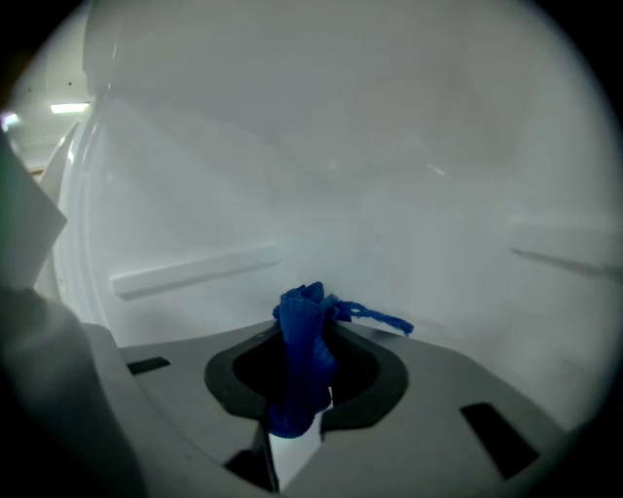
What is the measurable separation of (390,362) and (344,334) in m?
0.032

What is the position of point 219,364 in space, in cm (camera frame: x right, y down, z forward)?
(-3.9, 4.9, 4.6)

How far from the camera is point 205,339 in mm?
61

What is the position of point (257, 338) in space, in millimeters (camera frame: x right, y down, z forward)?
(-30, 50, 70)

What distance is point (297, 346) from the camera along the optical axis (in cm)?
8.0

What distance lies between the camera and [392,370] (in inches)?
1.75

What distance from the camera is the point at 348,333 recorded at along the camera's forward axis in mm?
77

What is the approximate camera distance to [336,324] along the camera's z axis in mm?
90

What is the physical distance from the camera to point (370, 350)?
59 millimetres

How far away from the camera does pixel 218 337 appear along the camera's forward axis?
0.065m

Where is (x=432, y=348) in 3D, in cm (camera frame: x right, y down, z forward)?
(5.9, 5.0, 5.2)

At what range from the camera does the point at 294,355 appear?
0.079 meters

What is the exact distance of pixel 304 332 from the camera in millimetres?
83
